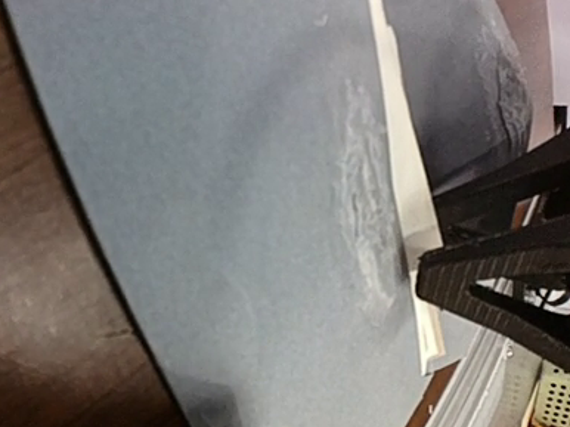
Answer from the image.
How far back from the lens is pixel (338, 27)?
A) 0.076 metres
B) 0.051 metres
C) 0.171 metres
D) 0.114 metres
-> D)
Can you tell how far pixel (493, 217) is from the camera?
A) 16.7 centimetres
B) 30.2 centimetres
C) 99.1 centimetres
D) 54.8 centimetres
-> A)
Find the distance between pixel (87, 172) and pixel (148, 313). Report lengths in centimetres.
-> 2.6 centimetres.
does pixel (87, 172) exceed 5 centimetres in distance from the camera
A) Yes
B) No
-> A)
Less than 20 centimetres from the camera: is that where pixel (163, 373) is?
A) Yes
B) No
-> A)
